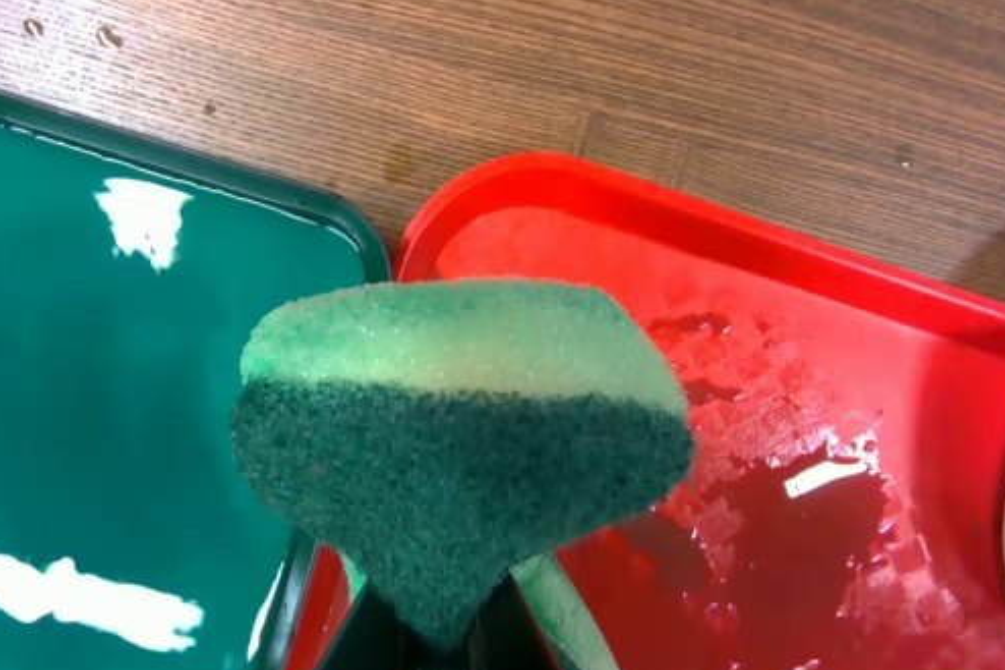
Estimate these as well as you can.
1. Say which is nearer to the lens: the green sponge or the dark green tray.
The green sponge
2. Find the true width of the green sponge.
4.7 centimeters
